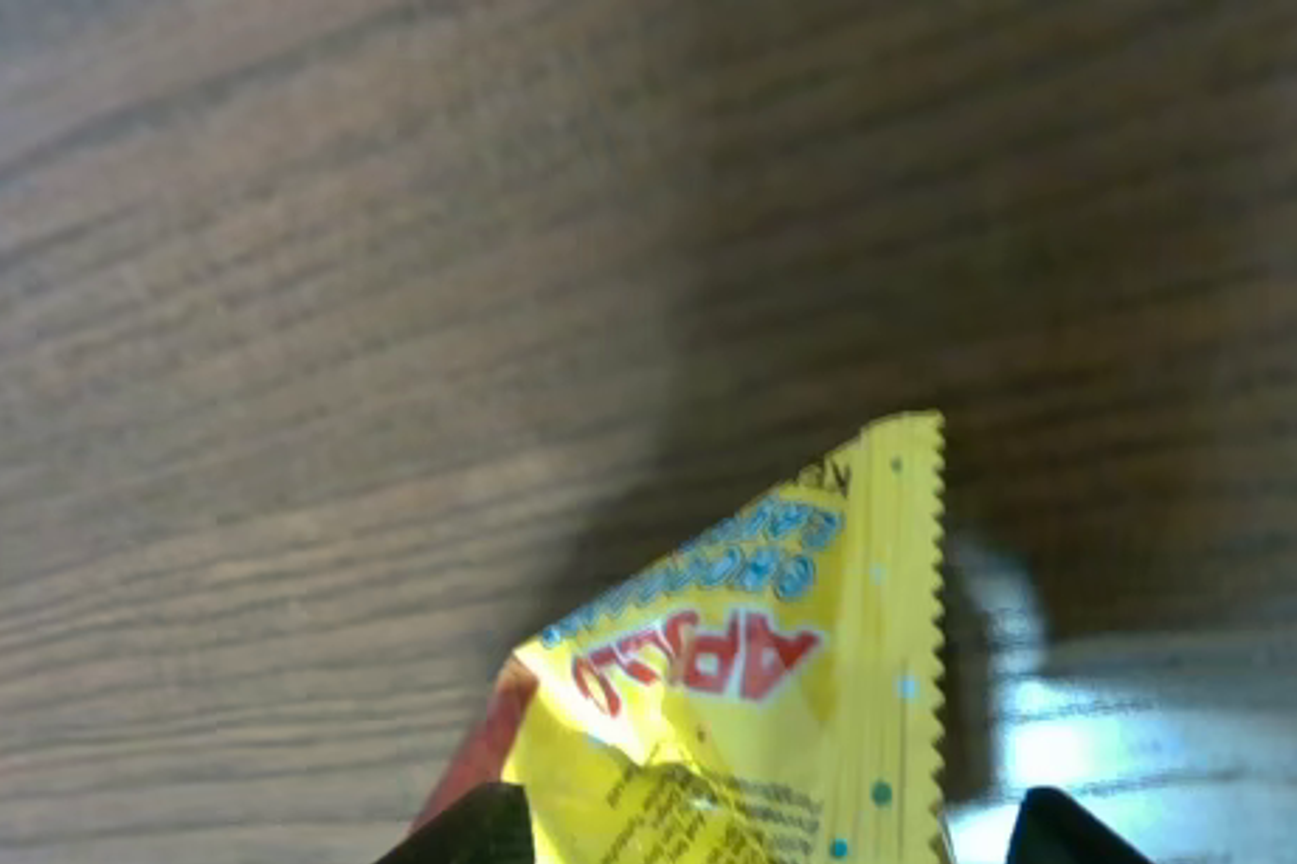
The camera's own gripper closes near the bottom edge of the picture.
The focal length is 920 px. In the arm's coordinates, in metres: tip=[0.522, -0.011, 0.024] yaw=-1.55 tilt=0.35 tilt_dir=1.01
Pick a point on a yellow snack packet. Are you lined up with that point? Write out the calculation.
Yellow snack packet: pixel (721, 761)
Going straight down, the gripper lands at: (821, 701)
Offset right in the image ≈ -0.002 m
Offset up in the image ≈ 0.011 m (measured parallel to the ground, though from here the point appears below the landing spot)
Image right, in the arm's axes = (cos(yaw), sin(yaw)) = (cos(-1.55), sin(-1.55)) = (0.021, -1.000)
Image up, in the arm's axes = (-sin(yaw), cos(yaw)) = (1.000, 0.021)
Move = offset right × image right + offset up × image up = -0.002 × (0.021, -1.000) + 0.011 × (1.000, 0.021) = (0.011, 0.002) m
New position = tip + move = (0.522, -0.011) + (0.011, 0.002) = (0.533, -0.009) m
Distance to move = √(0.011² + 0.002²) = 0.011 m
Lined up (within 0.02 m)? 0.011 < 0.02, so yes
